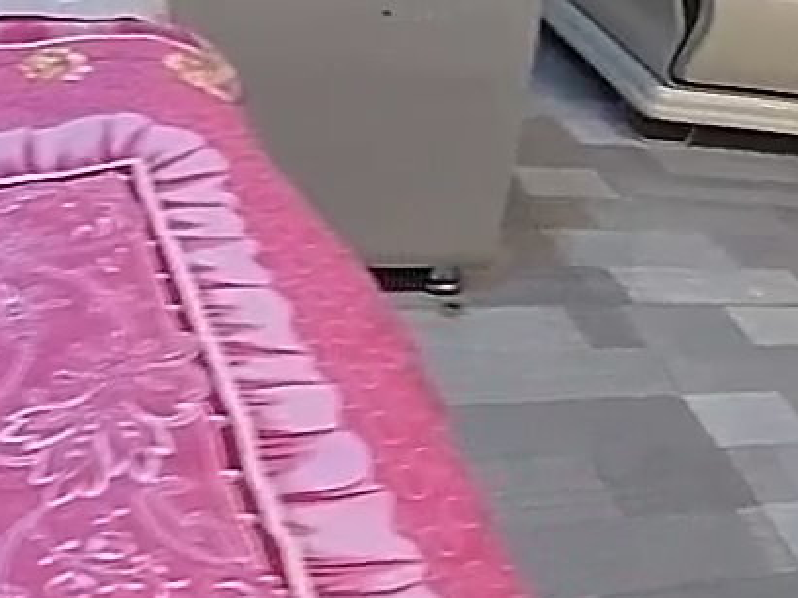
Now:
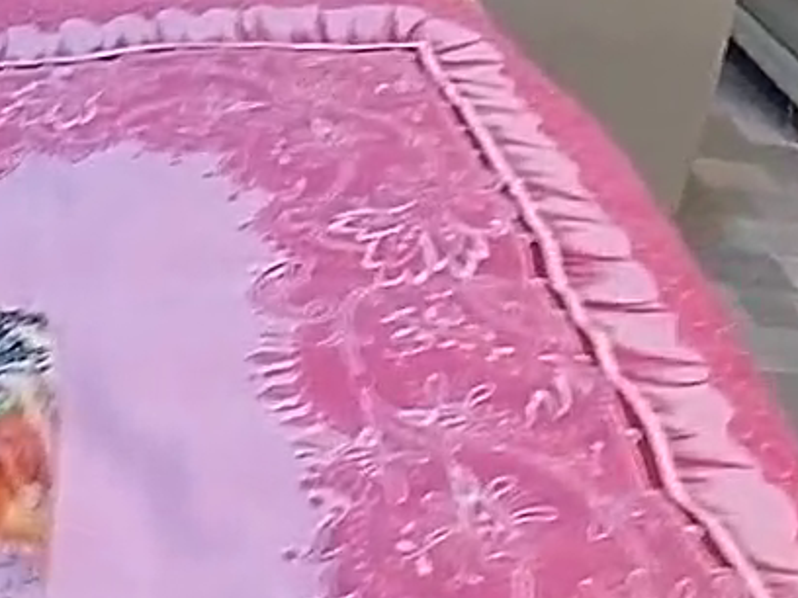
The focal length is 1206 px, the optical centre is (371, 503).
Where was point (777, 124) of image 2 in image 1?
[610, 120]
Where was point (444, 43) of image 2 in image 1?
[163, 157]
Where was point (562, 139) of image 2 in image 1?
[281, 270]
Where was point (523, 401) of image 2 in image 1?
out of view
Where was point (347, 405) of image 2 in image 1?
out of view
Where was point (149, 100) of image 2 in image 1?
out of view
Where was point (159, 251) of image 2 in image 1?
out of view
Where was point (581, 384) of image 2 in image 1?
out of view
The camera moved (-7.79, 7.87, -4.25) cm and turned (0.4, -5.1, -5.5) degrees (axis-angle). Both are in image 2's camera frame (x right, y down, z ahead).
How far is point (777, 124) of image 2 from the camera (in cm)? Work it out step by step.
In image 1: (610, 120)
Lens distortion: too large to triangulate
Depth ≈ 206.9 cm
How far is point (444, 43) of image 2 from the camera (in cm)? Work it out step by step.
In image 1: (163, 157)
Lens distortion: too large to triangulate
Depth ≈ 64.5 cm
